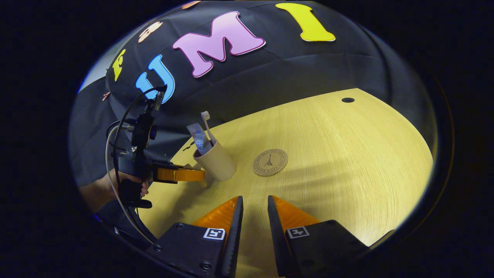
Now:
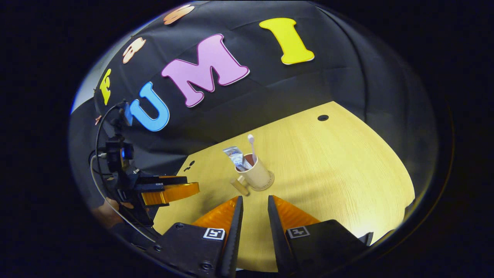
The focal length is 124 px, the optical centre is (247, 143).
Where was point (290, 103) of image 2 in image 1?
[310, 82]
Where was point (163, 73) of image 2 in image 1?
[174, 45]
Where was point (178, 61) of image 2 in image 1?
[191, 35]
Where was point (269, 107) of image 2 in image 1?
[286, 84]
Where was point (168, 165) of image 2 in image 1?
[168, 144]
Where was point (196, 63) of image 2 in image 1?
[209, 35]
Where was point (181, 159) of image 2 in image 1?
[183, 139]
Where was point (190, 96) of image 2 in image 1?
[199, 66]
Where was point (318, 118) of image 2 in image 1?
[343, 100]
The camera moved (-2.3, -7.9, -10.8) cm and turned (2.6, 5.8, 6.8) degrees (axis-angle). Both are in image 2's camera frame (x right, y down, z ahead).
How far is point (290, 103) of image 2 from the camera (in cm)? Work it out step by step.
Match in image 1: (310, 82)
Lens distortion: too large to triangulate
Depth by eye ~ 57.1 cm
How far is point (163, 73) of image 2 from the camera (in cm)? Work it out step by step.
Match in image 1: (174, 45)
Lens distortion: too large to triangulate
Depth by eye ~ 41.5 cm
